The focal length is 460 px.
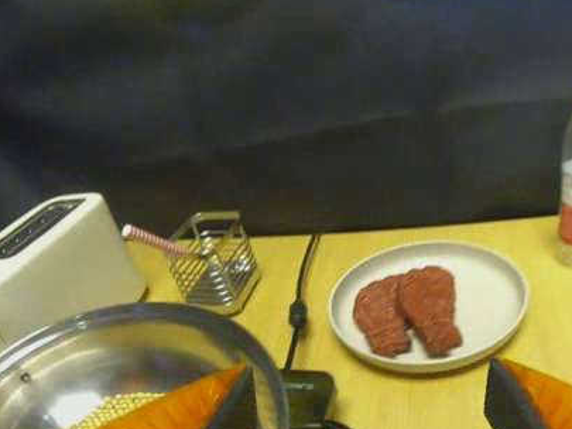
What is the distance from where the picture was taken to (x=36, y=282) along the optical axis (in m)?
0.423

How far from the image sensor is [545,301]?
0.417 meters

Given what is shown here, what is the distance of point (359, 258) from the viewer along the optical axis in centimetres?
58.7

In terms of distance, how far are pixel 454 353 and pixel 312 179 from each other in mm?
351

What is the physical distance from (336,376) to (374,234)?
0.911 ft

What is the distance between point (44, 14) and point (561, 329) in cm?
87.0

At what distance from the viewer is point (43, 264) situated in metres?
0.435

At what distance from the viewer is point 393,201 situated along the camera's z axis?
635 millimetres

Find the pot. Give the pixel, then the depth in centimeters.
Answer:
(78,374), 30.1 centimeters

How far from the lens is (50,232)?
1.523ft

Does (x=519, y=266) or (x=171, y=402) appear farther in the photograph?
(x=519, y=266)

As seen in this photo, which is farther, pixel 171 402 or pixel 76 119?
pixel 76 119

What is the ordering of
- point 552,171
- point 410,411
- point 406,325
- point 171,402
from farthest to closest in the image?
point 552,171 > point 406,325 > point 410,411 > point 171,402

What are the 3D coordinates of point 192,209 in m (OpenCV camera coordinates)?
(-0.153, -0.008, 0.729)

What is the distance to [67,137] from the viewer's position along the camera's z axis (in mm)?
715

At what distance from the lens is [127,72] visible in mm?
626

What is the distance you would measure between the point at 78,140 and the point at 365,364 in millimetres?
607

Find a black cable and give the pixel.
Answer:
(300, 305)

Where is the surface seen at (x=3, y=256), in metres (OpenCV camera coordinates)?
(-0.316, 0.056, 0.430)
